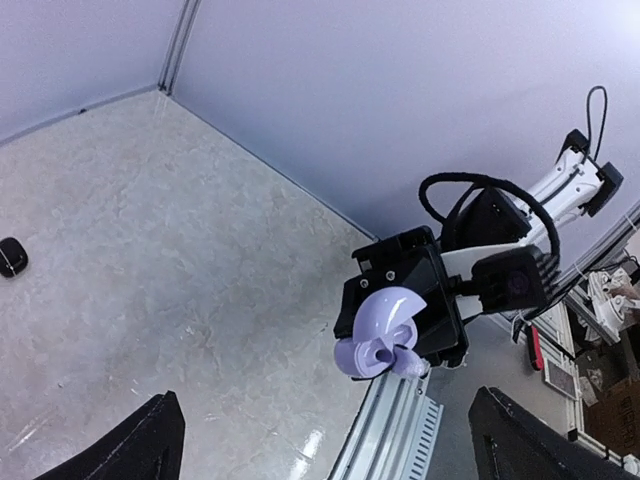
How far is the spot at (x=169, y=458) away from the spot at (x=219, y=288)? In centimetres, please. Digits only.

39.1

Relative to the camera, is the spot at (x=45, y=214) nearer than the spot at (x=585, y=267)? (Y/N)

Y.

How much is the distance from the spot at (x=585, y=267) to the spot at (x=57, y=240)? In centimetres, please. Digits only.

91.9

